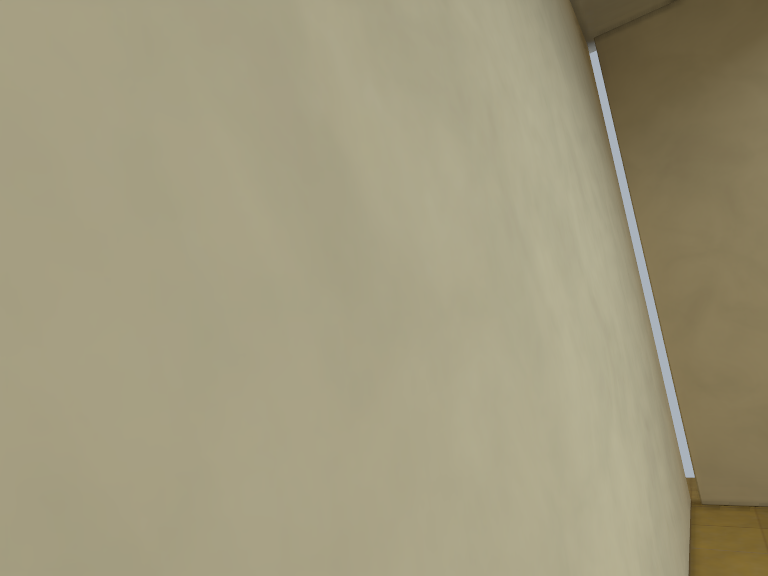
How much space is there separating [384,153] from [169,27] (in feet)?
0.80

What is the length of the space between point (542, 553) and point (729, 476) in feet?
8.94

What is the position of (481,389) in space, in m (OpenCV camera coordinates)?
(0.120, 0.125, 0.587)

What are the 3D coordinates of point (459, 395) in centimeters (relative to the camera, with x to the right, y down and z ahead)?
(8.4, 12.0, 53.2)

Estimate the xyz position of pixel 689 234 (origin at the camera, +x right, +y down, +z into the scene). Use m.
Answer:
(1.811, -0.317, 2.824)

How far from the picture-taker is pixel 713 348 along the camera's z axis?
2727mm

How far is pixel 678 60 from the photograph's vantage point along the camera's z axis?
290.9cm

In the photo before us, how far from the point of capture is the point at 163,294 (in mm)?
258

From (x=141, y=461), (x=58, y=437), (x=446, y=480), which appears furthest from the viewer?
(x=446, y=480)

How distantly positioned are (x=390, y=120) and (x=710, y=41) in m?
3.26

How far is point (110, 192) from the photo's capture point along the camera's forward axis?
24.4 centimetres

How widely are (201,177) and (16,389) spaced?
0.15 m

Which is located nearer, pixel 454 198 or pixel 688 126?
pixel 454 198

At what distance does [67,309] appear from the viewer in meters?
0.22

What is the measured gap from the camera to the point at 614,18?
3023 mm

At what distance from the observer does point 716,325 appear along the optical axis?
107.32 inches

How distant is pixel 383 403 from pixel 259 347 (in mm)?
143

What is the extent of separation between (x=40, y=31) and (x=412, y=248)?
351 millimetres

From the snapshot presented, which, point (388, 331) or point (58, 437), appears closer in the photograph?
point (58, 437)

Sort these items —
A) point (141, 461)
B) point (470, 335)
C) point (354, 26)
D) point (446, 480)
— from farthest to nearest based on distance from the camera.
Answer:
1. point (470, 335)
2. point (354, 26)
3. point (446, 480)
4. point (141, 461)

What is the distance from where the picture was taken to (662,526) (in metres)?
1.63

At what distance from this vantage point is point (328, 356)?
360mm

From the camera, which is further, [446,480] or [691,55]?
[691,55]
